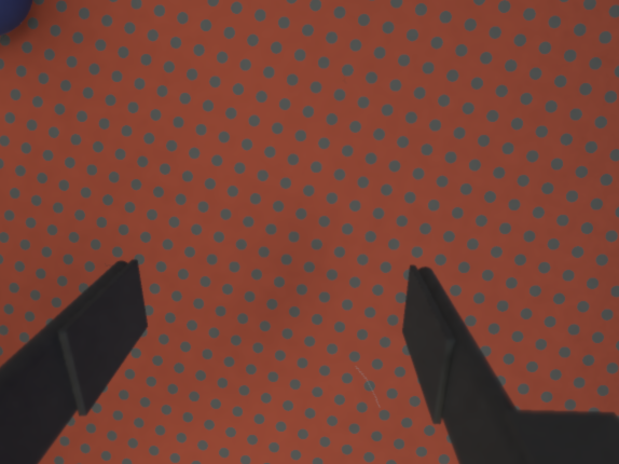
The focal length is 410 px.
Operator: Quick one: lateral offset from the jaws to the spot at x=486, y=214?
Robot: Right 7.6 cm
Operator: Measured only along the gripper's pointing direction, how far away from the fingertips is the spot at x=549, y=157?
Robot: 6.5 cm
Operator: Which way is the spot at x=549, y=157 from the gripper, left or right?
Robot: Right
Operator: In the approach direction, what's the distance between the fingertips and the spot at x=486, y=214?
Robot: 5.9 cm
